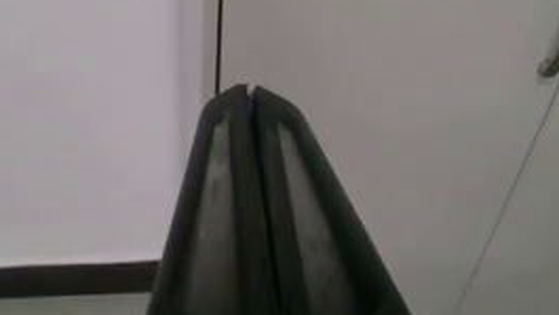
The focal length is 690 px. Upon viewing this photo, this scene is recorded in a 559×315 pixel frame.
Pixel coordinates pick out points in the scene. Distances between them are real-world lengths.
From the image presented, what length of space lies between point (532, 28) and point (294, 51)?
0.445 feet

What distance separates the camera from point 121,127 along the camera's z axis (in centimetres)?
68.9

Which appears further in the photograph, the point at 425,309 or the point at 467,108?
the point at 425,309

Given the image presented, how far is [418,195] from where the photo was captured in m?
0.483

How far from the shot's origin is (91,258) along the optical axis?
0.815 meters

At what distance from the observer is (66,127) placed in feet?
2.220

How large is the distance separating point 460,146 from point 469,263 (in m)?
0.134

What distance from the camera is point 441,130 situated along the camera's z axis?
17.40 inches

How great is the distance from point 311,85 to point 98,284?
0.548 m

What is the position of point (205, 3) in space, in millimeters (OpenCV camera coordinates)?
(-38, -77, 342)

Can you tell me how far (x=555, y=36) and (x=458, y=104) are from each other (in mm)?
64

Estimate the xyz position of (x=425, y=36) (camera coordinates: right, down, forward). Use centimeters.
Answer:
(7.8, -6.6, 38.8)

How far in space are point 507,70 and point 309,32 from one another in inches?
5.05

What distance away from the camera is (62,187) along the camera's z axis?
731 millimetres

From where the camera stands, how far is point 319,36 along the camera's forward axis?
0.371m

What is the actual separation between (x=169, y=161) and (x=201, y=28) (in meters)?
0.388

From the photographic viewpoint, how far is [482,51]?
0.405 metres

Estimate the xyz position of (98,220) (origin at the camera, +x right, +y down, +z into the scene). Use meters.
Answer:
(-0.211, 0.073, 0.776)

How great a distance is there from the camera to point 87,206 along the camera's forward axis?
0.757 metres
